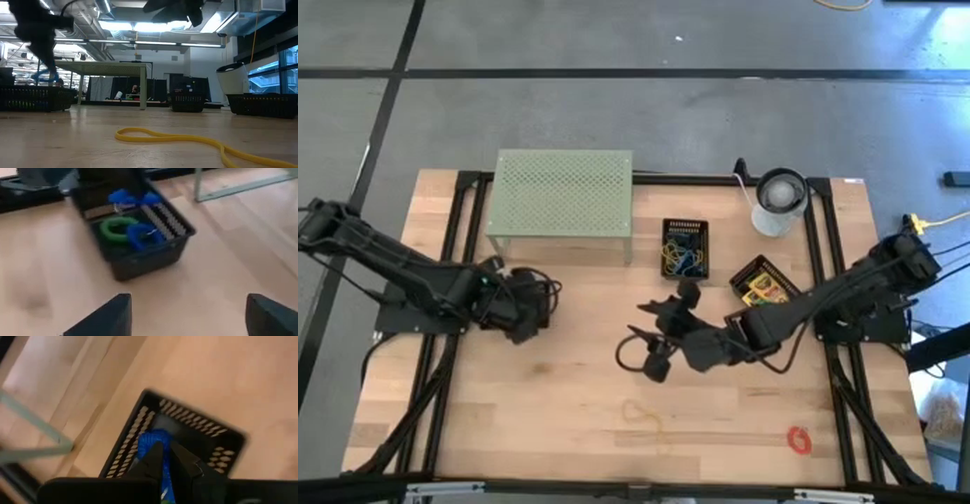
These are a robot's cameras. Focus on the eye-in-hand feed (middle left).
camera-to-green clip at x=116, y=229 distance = 45.7 cm.
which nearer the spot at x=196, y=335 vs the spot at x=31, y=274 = The spot at x=196, y=335.
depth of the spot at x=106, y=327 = 7.8 cm.
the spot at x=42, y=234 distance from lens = 46.2 cm.
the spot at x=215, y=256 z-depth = 42.6 cm.
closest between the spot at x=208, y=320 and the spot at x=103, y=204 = The spot at x=208, y=320.
